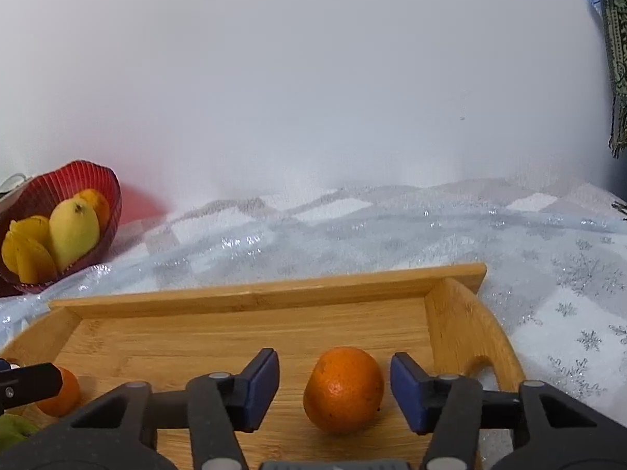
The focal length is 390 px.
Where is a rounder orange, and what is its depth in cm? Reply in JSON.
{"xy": [344, 388], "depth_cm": 16.3}
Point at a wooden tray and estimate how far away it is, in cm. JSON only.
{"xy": [163, 339], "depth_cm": 25.9}
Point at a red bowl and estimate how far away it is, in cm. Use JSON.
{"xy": [45, 190], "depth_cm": 47.3}
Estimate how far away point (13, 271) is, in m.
0.371
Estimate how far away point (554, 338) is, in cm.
21.2
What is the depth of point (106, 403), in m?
0.074
